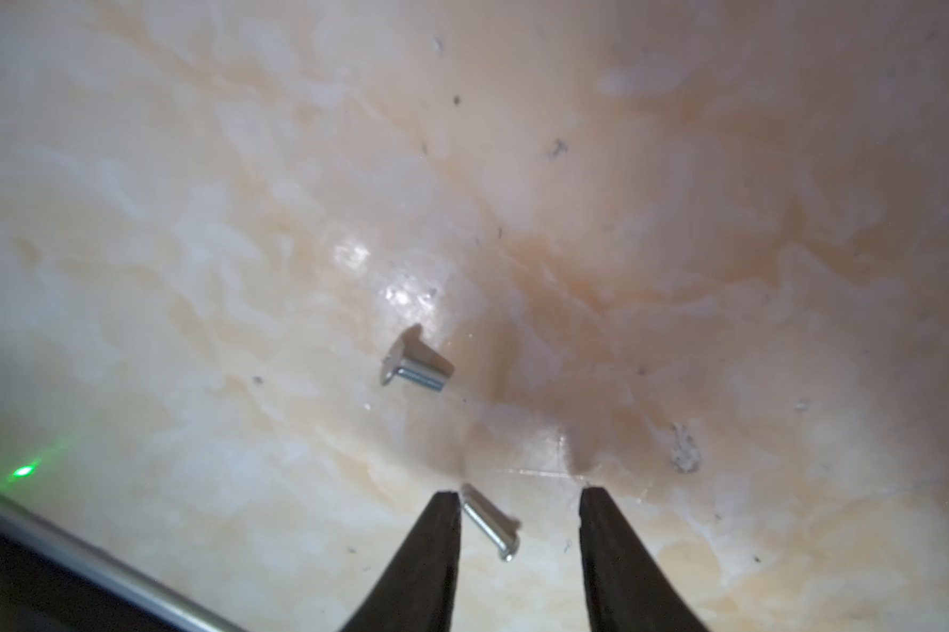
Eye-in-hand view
State the up/down offset of the screw at 499,529 from the gripper's pointing line in the gripper frame. I need it in centimeters. Count up as positive.
-1.8
To get my fingers lined up with the screw at 499,529, which way and how far do I move sideways? I need it in centimeters. Positive means right.
-0.5
